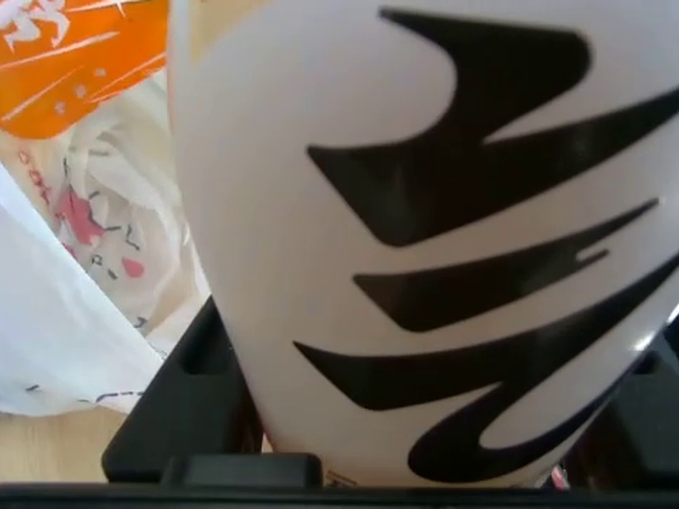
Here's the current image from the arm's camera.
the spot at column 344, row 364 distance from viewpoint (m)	0.061
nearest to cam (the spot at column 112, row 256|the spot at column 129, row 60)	spot at column 129, row 60
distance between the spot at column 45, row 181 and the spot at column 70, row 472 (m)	0.159
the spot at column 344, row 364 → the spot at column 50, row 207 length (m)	0.269
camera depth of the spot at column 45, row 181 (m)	0.277
